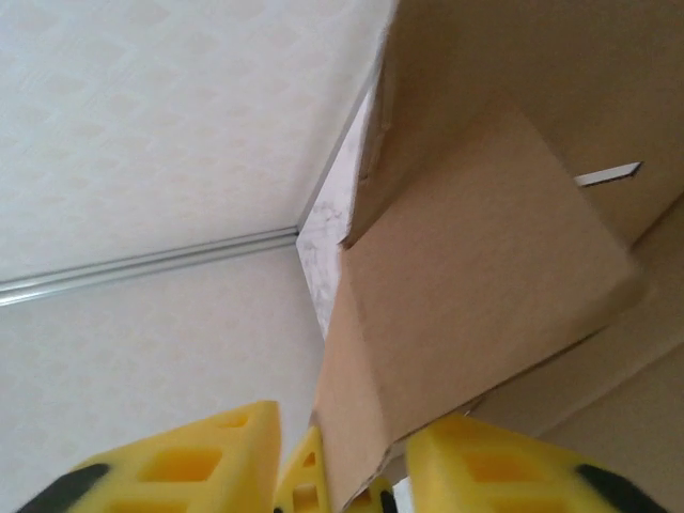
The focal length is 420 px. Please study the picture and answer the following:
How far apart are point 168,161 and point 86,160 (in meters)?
0.085

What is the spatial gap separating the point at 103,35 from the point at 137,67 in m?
0.038

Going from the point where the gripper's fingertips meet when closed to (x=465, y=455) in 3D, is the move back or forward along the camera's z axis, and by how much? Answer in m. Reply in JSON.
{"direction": "back", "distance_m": 0.026}

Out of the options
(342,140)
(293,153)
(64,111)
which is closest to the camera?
(64,111)

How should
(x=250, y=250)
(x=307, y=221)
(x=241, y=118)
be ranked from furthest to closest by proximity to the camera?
(x=250, y=250)
(x=307, y=221)
(x=241, y=118)

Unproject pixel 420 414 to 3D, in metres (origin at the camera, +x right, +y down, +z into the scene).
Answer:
(0.013, 0.026, 0.072)

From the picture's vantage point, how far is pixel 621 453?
9.00 inches

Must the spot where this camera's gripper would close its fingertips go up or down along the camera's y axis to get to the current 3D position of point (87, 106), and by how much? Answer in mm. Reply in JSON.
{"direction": "up", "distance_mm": 169}

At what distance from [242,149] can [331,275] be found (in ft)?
0.804

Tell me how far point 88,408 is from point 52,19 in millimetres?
638

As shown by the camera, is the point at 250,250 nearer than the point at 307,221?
No

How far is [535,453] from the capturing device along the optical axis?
68mm

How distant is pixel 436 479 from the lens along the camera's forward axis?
0.072 meters

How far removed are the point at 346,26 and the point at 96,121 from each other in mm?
243

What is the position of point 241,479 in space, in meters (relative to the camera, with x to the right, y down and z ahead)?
(-0.016, 0.035, 0.067)

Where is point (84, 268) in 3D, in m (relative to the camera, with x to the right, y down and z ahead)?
(-0.453, 0.015, 0.736)

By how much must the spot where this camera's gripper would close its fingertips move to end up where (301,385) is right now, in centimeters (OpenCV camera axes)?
(-7.7, 20.5, 71.5)

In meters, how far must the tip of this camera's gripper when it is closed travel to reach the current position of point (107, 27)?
0.329

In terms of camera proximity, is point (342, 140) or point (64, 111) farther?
point (342, 140)

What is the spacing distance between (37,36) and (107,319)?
576 millimetres

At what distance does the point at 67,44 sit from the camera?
0.297 meters

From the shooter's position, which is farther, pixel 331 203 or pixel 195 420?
pixel 195 420

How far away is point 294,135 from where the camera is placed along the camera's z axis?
0.521 meters

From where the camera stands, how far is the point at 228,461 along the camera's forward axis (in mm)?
65

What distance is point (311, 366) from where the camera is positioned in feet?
2.703

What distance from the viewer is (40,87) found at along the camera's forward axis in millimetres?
325

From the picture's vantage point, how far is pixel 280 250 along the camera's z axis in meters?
0.879
